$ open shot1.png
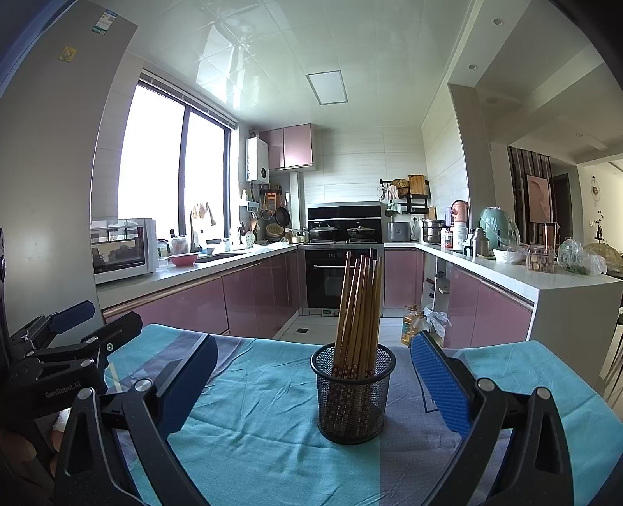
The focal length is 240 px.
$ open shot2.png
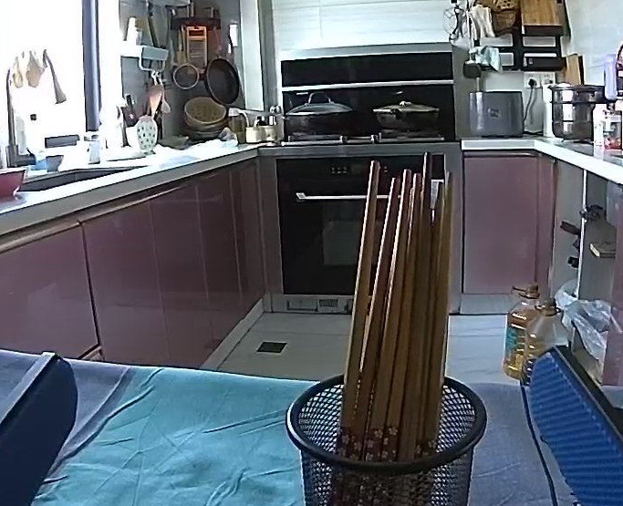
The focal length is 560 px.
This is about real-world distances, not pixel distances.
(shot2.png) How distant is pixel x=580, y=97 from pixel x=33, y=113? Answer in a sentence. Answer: That's roughly 1.98 metres.
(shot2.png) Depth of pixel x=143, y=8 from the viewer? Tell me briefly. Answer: Approximately 2.42 metres.
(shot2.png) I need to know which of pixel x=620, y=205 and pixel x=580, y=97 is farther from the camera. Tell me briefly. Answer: Looks like pixel x=580, y=97.
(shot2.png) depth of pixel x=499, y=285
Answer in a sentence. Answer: It's roughly 2.44 metres from the lens.
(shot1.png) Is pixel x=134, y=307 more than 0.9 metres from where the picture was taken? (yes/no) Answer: no
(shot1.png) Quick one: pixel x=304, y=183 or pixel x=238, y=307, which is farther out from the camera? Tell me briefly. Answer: Pixel x=304, y=183.
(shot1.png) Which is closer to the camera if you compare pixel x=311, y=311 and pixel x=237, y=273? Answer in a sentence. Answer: It's pixel x=237, y=273.
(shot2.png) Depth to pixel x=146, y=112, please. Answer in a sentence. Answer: It's 2.47 metres away.
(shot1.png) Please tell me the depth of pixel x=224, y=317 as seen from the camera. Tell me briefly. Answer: 1.23 metres, roughly.
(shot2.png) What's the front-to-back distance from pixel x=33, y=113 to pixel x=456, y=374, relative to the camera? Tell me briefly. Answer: 0.28 metres, approximately.
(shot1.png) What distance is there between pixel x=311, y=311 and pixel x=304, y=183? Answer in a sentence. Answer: The distance is about 1.62 metres.
